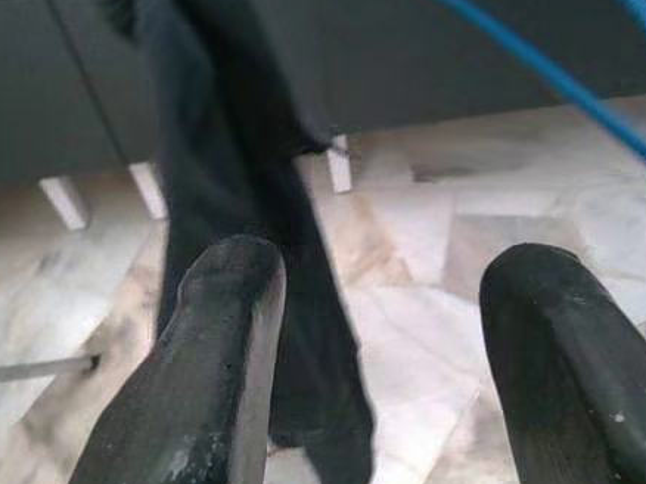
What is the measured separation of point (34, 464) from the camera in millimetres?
883

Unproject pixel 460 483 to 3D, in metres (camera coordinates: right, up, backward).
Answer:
(0.185, -0.323, -0.783)

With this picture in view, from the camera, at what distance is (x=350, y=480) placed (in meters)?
0.643

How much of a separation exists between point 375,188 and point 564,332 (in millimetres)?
1172

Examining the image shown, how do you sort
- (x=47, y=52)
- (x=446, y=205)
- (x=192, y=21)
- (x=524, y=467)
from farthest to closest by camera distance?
(x=446, y=205), (x=47, y=52), (x=192, y=21), (x=524, y=467)

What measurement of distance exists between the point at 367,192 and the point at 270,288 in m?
1.144

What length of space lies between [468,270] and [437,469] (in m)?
0.369

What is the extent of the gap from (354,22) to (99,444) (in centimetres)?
87.2

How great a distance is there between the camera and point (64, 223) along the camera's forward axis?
127.6 cm

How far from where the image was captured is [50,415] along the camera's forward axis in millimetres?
940

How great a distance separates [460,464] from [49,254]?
89.6 centimetres

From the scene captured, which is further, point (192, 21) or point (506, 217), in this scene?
point (506, 217)

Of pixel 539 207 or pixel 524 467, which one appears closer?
pixel 524 467

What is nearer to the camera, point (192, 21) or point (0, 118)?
point (192, 21)

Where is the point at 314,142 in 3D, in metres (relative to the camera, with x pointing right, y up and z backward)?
(-0.005, 0.064, -0.381)

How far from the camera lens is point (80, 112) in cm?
96.0

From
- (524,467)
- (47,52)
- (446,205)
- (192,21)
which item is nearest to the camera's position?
(524,467)

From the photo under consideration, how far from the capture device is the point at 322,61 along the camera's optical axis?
0.910m

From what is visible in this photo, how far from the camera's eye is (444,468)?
80.0cm

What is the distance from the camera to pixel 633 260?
3.289 feet

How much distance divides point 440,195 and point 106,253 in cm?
67.8

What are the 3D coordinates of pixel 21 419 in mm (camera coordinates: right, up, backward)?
(-477, -281, -942)

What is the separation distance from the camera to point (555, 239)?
1.060 metres
